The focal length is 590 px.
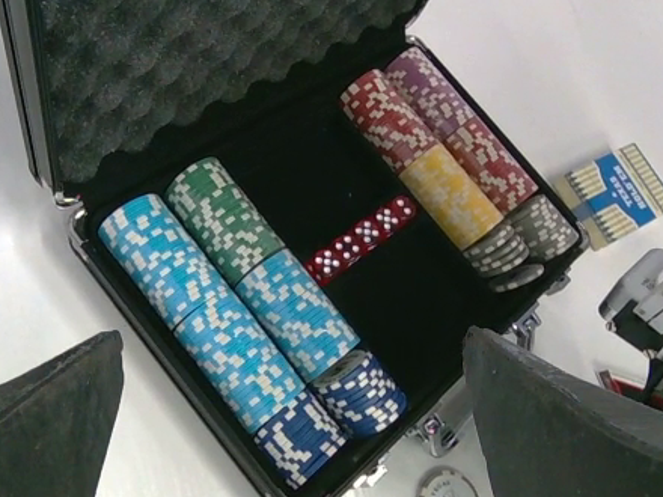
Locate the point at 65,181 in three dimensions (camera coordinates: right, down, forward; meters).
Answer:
(-0.135, -0.034, 0.293)

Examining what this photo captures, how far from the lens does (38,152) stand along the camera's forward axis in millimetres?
266

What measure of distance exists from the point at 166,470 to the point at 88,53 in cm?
21.0

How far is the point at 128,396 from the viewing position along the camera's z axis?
1.025 feet

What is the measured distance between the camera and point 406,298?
0.387 metres

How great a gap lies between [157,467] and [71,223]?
5.44 inches

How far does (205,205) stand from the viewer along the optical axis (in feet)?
1.068

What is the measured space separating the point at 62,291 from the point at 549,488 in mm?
292

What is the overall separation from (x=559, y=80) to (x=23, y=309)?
0.483m

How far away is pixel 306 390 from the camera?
0.310m

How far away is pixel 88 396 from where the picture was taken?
121 millimetres

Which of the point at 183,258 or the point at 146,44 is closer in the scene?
the point at 146,44

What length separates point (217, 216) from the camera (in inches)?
12.79

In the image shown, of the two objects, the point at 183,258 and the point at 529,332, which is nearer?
the point at 183,258

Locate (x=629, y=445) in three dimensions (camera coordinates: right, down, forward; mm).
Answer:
(39, 26, 78)

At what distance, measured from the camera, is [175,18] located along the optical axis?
263 mm

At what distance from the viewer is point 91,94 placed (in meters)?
0.265

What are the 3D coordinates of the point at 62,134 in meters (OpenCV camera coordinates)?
(-0.122, -0.052, 0.262)

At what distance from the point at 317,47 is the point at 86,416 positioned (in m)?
0.321

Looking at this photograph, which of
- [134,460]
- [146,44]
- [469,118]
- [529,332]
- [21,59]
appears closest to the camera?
[21,59]

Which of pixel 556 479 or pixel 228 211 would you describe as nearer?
pixel 556 479

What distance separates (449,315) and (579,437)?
0.307 metres

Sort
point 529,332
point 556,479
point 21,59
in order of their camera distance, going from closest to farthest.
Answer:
point 556,479 → point 21,59 → point 529,332
